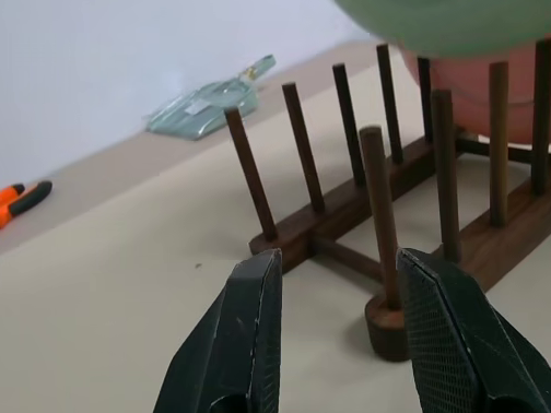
> Find the depth of the rack near 387,226. Round it.
~16 centimeters
> Need depth of pixel 44,177 from the camera. Round it.
~58 centimeters
> Calculate the distance from pixel 238,351 to the rack near 387,226. Round it.
~11 centimeters
